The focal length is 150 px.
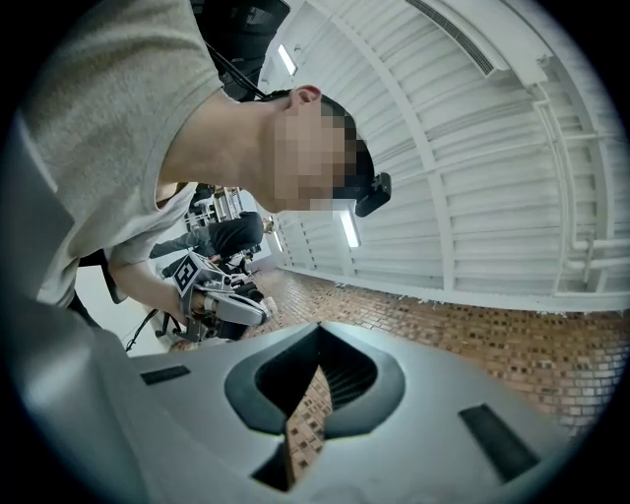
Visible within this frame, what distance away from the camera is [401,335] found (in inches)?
44.31

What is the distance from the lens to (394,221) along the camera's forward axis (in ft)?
6.76

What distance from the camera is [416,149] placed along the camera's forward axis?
1.43 metres

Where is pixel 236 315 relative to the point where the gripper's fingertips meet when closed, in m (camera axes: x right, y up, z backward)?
(-0.120, -0.054, -0.103)

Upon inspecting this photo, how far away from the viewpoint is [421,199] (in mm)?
1627

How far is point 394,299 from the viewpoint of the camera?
172.5 centimetres

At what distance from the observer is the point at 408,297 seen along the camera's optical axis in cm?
165.2

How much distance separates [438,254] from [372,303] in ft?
3.67

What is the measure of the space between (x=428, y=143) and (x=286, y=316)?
116.96 inches

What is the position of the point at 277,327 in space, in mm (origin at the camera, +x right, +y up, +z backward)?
(-528, -1069, -1838)

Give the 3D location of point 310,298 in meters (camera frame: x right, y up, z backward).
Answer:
(-0.095, -0.868, -2.482)

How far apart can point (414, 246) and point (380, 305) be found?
3.267 ft

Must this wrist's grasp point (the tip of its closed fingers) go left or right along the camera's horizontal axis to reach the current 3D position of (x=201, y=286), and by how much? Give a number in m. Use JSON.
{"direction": "left", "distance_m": 0.187}

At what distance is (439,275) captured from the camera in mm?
1699

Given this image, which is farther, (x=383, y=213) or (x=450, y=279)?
(x=383, y=213)

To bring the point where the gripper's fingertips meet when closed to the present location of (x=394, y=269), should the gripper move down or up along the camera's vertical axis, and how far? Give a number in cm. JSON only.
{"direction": "down", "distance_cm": 29.3}

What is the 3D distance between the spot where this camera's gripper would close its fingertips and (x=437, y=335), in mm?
1501

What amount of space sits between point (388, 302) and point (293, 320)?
1.28 m

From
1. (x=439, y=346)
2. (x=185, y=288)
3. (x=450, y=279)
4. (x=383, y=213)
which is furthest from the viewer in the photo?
(x=383, y=213)

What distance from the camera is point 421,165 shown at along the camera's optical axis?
146.8cm

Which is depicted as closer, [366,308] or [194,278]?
[194,278]

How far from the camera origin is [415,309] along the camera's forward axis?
1377mm

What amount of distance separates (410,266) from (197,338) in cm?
249.9

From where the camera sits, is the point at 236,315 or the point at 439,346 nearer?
the point at 236,315

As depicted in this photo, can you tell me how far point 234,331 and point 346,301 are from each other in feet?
6.57

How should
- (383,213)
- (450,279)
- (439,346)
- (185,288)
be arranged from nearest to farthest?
1. (185,288)
2. (439,346)
3. (450,279)
4. (383,213)

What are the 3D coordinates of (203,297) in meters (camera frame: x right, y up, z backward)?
(-0.188, -0.082, -0.205)
